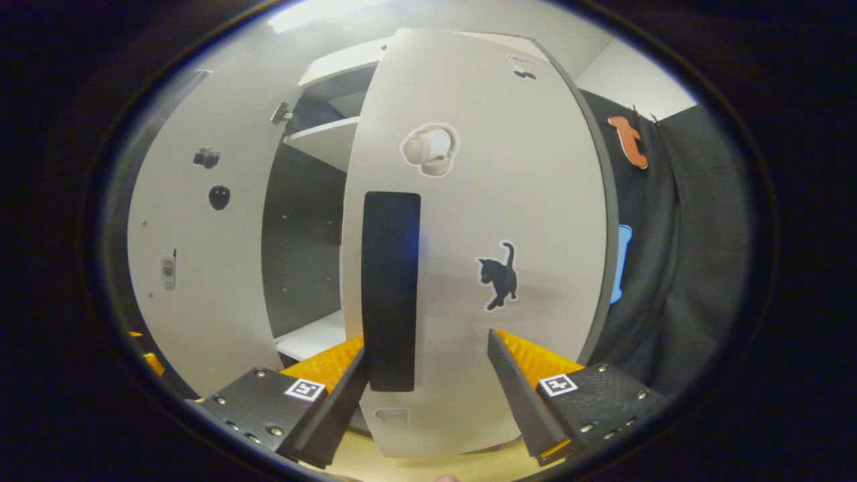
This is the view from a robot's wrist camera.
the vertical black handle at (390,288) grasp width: 3.2 cm.
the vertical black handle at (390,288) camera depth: 11.8 cm.
